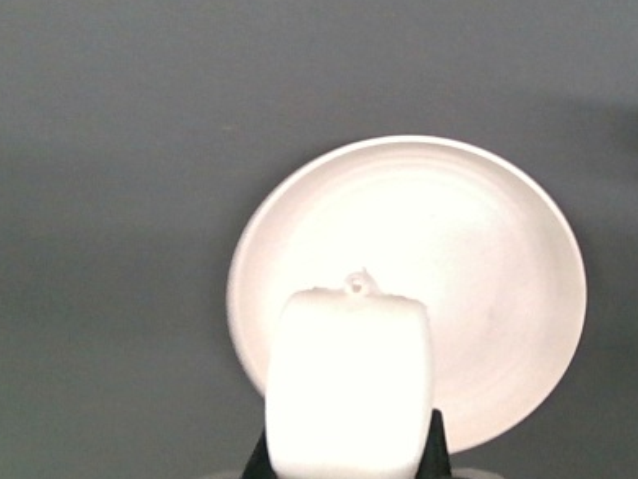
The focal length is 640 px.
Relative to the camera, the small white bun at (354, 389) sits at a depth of 5.0 inches.
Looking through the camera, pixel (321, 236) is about 14.2 inches away.
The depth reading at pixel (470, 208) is 13.8 inches.
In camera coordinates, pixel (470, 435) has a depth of 14.8 inches.
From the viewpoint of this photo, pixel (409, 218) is 14.1 inches away.
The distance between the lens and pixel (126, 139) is 14.5 inches.
